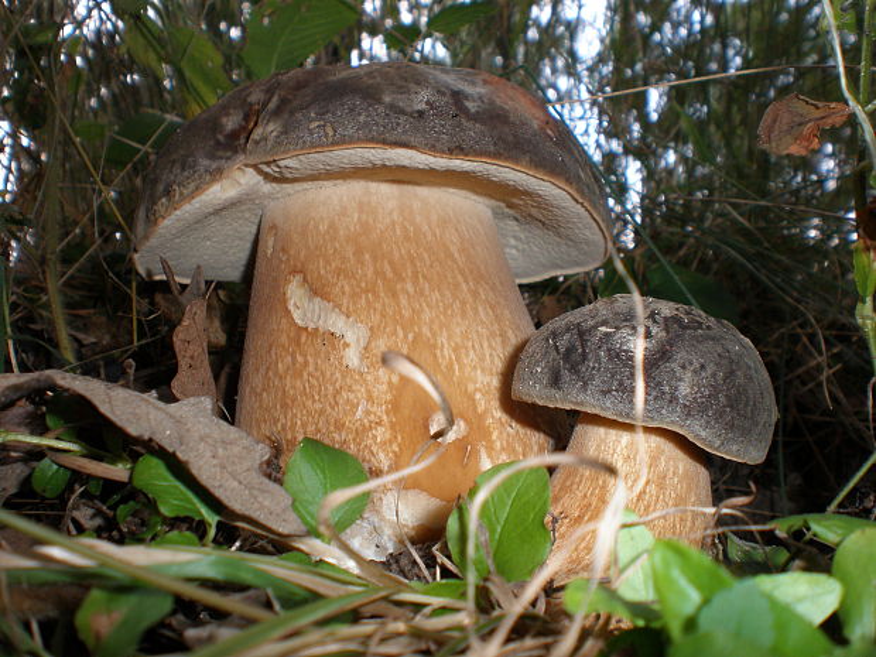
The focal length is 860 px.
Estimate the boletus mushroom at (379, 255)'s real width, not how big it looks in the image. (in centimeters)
Approximately 12.3 centimeters.
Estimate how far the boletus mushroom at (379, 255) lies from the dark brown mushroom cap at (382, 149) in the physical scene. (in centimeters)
Approximately 3.8 centimeters.
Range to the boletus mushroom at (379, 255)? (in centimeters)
Approximately 24.0 centimeters.
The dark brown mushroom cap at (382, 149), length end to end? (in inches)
Approximately 4.5 inches.
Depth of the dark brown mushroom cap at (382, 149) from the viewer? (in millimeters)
Approximately 210 millimeters.
